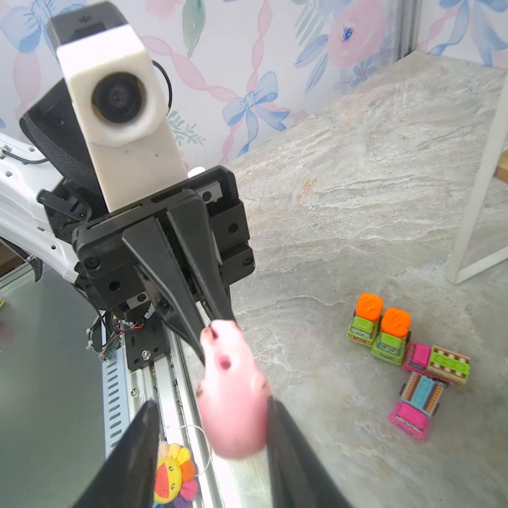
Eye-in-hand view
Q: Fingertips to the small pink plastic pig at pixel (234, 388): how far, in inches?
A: 0.5
